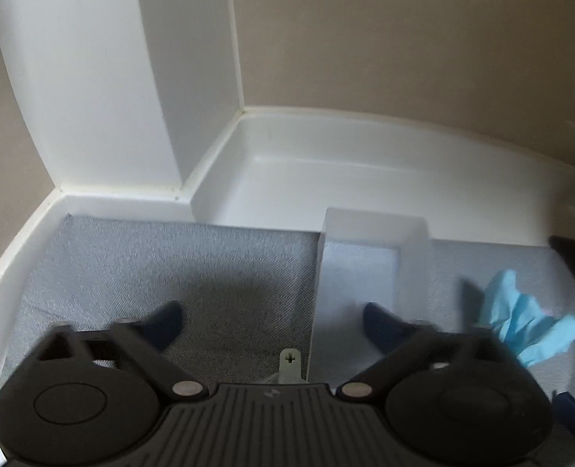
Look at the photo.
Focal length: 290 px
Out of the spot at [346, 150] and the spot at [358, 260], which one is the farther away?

the spot at [346, 150]

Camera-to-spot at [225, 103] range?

0.241 meters

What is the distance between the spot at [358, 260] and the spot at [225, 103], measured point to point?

0.179 meters

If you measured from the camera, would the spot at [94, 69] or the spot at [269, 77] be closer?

the spot at [94, 69]

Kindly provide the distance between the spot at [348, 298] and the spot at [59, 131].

0.244 meters

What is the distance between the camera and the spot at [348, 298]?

0.174 meters

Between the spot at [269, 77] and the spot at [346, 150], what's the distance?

0.112 meters

